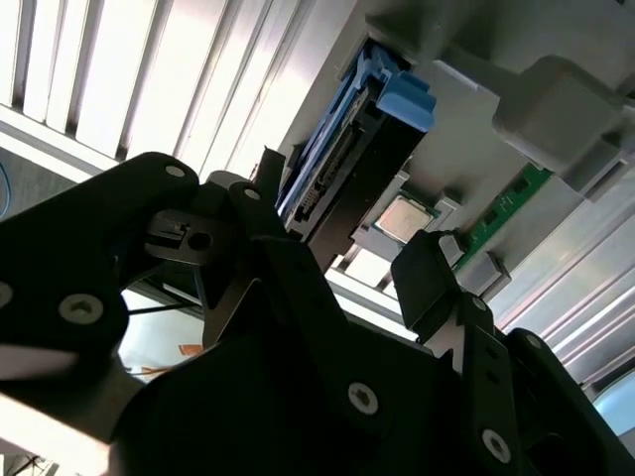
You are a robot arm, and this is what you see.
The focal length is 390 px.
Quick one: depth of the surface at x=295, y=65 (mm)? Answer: about 257 mm
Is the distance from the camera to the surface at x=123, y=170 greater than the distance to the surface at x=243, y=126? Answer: nope
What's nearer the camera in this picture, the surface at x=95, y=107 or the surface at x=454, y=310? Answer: the surface at x=454, y=310
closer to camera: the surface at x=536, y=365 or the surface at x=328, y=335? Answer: the surface at x=328, y=335
